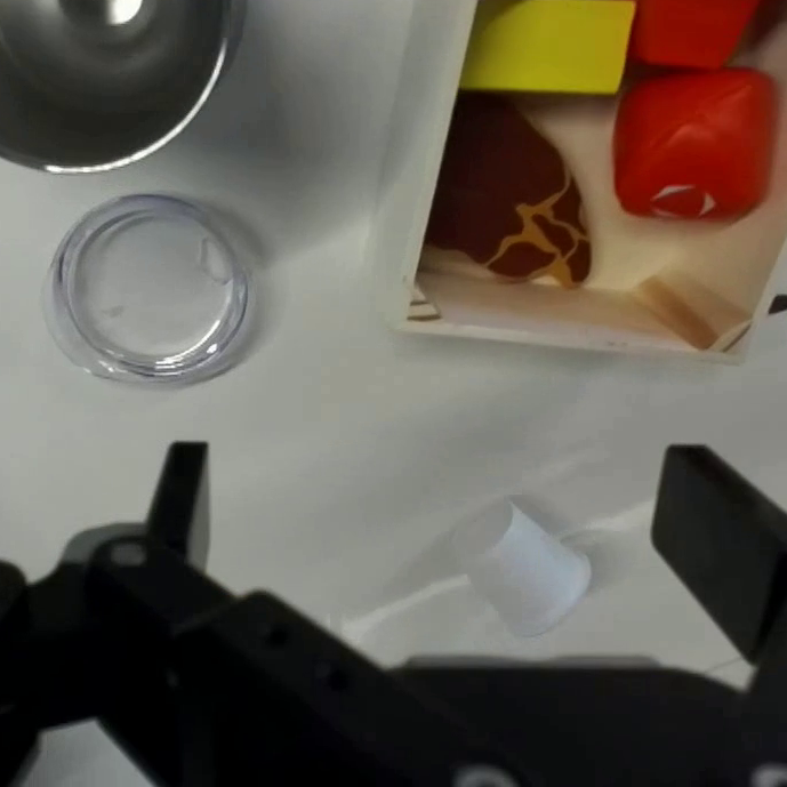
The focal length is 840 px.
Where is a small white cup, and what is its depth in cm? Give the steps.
Pixel: (529, 576)
Endpoints: (475, 519), (568, 612)
Size in pixels = √((568 - 475)² + (612 - 519)²) = 132 px
Physical size ≈ 5.9 cm
Depth = focal length · physical size / size in pixels = 840 · 5.9 / 132 = 37.5 cm
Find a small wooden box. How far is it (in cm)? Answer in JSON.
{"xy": [563, 319], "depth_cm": 31.0}
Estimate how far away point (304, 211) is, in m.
0.329
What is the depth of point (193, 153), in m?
0.317
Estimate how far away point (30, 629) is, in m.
0.109
